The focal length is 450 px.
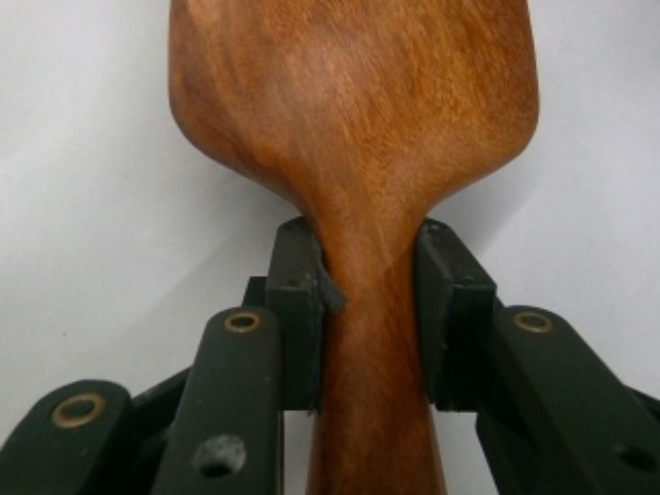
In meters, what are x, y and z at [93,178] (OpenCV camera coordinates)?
(-0.069, -0.020, 0.128)

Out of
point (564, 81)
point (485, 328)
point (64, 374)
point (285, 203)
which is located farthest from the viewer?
point (564, 81)

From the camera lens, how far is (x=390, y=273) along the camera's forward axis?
0.253 feet

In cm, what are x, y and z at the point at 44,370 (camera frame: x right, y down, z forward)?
(-7.0, 3.0, 10.6)

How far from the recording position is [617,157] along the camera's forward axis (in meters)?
0.145

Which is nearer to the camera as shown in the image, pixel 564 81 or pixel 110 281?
pixel 110 281

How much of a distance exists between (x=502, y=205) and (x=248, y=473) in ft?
0.371

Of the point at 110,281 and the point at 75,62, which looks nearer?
the point at 110,281

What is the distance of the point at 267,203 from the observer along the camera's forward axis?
0.422ft

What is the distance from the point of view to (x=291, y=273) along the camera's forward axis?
73 mm

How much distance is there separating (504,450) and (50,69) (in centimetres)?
16.5

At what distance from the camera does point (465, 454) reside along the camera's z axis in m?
0.106

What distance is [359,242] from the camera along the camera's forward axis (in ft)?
0.251

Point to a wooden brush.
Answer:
(357, 124)

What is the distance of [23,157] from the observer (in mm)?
129

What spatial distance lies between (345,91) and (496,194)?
7.5 centimetres

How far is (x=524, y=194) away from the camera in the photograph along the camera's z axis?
0.448 ft

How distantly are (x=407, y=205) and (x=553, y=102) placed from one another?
0.105 metres
